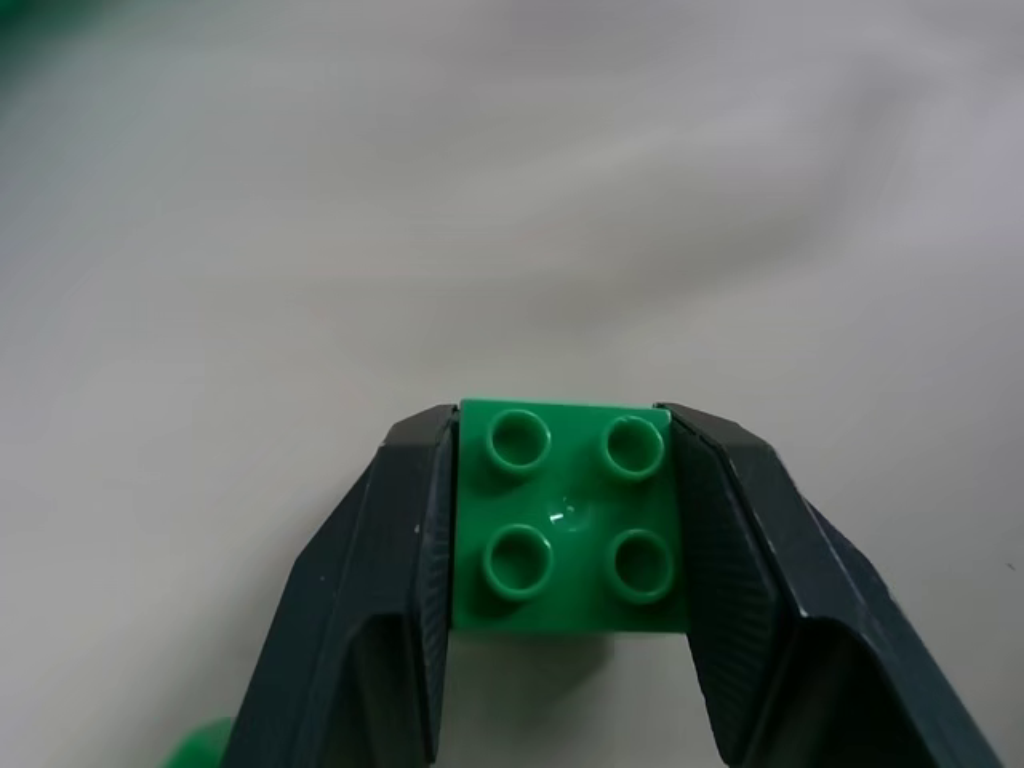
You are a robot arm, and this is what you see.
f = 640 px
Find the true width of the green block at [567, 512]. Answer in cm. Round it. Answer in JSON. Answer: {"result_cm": 3}
